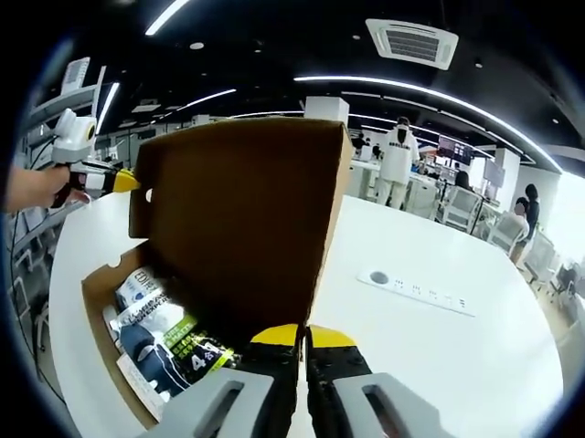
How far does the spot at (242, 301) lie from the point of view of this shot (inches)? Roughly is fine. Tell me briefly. The camera sees the spot at (242, 301) at a depth of 7 in.
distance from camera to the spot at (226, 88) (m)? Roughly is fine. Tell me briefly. From the lens, the spot at (226, 88) is about 3.72 m away.
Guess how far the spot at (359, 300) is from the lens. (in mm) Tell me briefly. The spot at (359, 300) has a depth from the camera of 314 mm.
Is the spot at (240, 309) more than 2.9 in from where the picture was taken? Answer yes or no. Yes.
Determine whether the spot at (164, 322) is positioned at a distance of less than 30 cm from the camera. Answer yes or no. Yes.
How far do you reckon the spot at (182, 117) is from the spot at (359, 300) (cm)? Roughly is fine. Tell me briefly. The distance from the spot at (182, 117) to the spot at (359, 300) is 749 cm.
